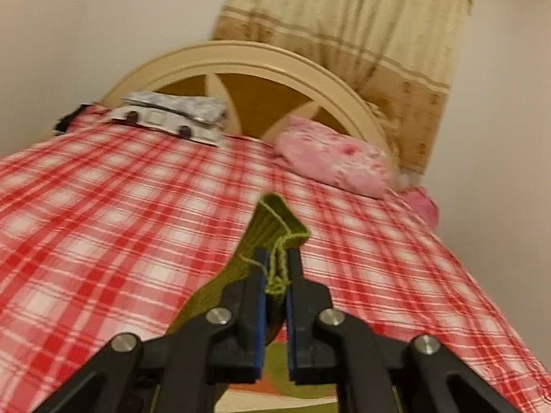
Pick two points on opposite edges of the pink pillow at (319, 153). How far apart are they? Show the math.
Physical span ≈ 58.1 cm
Edges: (278, 136), (388, 181)
Span in pixels = √((388 - 278)² + (181 - 136)²) = 119 px
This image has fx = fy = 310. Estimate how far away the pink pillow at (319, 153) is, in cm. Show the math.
Distance = focal length · physical span / span in pixels = 310 · 58.1 / 119 = 151.4 cm
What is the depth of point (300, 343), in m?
0.071
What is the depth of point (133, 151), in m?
1.030
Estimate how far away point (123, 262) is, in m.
0.494
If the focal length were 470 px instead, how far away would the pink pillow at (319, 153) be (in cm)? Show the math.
Distance = focal length · physical span / span in pixels = 470 · 58.1 / 119 = 229.5 cm
